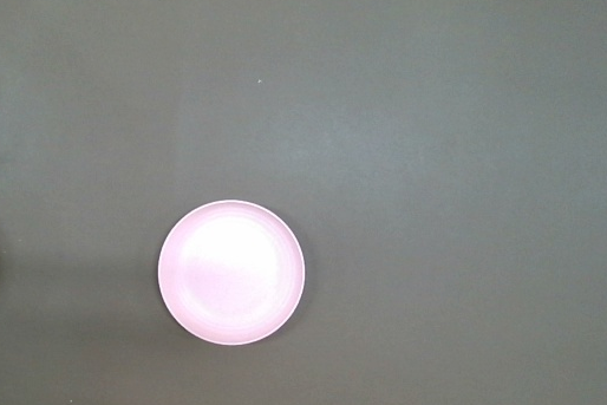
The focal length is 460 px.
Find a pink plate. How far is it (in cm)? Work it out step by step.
Position in the image: (230, 259)
Endpoints: (158, 272), (304, 272)
Size in the image = 304 − 158 = 146 px
Physical size ≈ 19.6 cm
Depth = focal length × physical size / size in the image = 460 × 19.6 / 146 = 61.8 cm
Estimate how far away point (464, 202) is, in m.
0.61
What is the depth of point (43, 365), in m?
0.67
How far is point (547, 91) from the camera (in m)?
0.59
